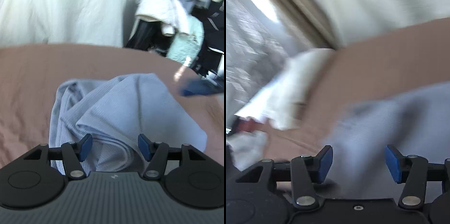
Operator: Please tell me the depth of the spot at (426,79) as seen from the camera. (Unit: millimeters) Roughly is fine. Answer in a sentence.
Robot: It's 351 millimetres away.
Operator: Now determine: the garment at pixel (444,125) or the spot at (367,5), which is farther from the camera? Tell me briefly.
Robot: Looks like the spot at (367,5).
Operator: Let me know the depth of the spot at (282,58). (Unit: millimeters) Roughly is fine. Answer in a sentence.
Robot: That's 1252 millimetres.
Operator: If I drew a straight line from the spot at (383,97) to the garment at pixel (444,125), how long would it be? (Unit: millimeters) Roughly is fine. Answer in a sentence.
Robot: It comes to 185 millimetres.
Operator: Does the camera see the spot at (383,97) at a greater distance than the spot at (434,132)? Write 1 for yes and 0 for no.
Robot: 1
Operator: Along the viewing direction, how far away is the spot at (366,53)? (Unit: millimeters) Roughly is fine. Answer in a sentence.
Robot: It's 600 millimetres away.
